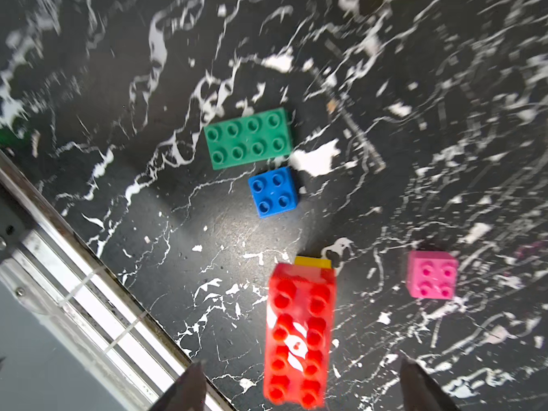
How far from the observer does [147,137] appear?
0.25m

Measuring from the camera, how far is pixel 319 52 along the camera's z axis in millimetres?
214

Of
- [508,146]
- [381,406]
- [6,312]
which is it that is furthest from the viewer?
[6,312]

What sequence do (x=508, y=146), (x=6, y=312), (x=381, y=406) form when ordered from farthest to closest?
(x=6, y=312) > (x=381, y=406) > (x=508, y=146)

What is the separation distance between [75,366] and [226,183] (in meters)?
0.26

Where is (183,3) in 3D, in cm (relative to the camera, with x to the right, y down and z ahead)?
(-6.8, -14.4, 22.9)

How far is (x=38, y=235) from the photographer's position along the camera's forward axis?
294 mm

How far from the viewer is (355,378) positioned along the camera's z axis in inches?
10.01

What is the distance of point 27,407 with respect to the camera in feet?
1.11

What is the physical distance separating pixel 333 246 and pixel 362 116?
4.10 inches

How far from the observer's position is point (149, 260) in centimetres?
27.6

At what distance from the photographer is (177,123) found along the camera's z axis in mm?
247

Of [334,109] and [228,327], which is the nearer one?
[334,109]

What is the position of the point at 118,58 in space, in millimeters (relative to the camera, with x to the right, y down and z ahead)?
(-125, -111, 247)

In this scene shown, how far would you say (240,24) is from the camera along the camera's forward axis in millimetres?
223

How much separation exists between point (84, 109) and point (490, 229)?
14.12 inches

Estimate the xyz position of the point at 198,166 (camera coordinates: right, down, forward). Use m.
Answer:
(-0.064, -0.031, 0.250)

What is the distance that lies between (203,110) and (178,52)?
4.5 cm

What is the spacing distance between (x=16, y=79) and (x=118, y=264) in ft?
0.56

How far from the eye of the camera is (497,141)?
7.73 inches

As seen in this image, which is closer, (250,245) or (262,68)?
(262,68)

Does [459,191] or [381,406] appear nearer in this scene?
[459,191]

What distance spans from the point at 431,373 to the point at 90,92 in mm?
387
